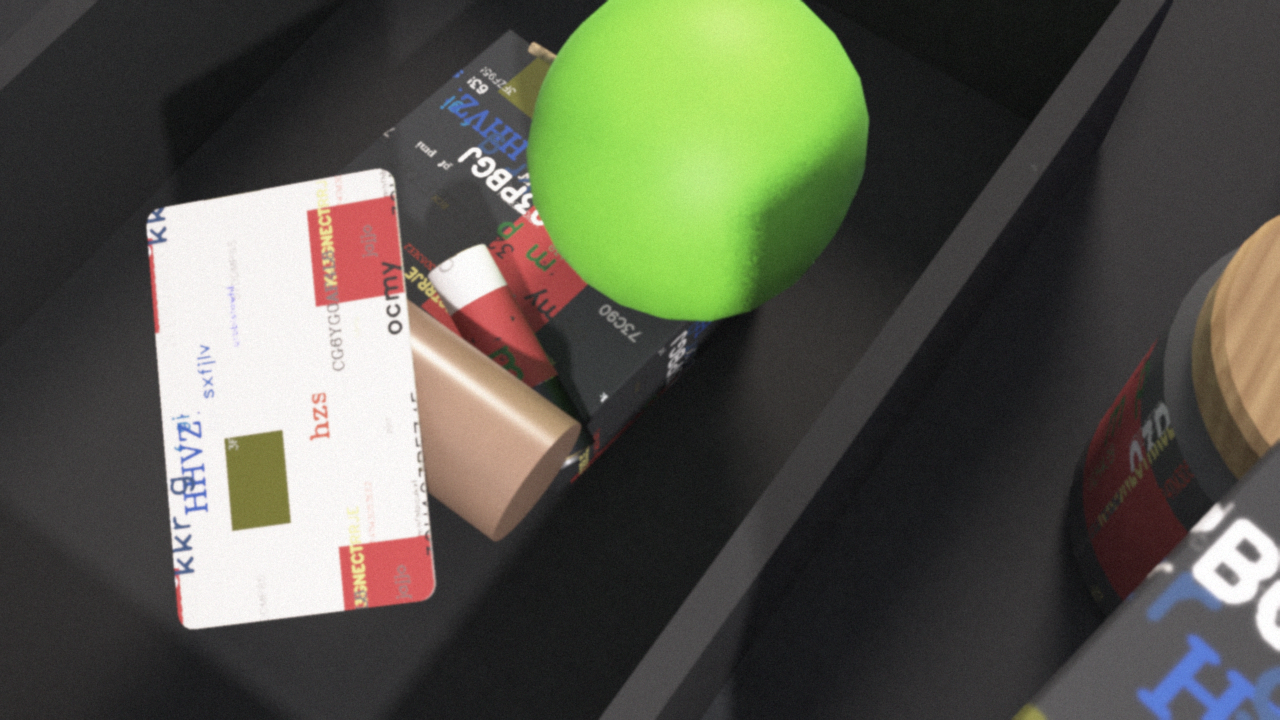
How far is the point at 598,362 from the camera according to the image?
378 mm

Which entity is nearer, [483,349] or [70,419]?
[483,349]

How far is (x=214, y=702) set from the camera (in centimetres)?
37.1

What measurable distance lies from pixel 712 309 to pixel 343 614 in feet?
0.370

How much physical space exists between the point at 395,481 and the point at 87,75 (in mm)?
130

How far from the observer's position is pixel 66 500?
1.283 ft

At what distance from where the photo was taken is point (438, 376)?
33.2cm

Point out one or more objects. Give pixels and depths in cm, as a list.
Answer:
- card (289, 402): 33.0 cm

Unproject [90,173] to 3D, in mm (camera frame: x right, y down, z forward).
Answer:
(-132, -45, 400)

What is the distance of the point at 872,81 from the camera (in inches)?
17.76

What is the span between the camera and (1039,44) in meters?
0.421

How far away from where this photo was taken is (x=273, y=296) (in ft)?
1.095

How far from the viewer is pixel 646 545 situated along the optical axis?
1.280 feet

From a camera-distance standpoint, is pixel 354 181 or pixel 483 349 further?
pixel 483 349

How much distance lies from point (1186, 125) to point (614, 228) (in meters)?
0.198

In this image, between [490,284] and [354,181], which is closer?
[354,181]

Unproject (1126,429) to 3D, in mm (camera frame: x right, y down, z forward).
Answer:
(103, 15, 352)

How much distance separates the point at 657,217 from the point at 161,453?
0.146 meters
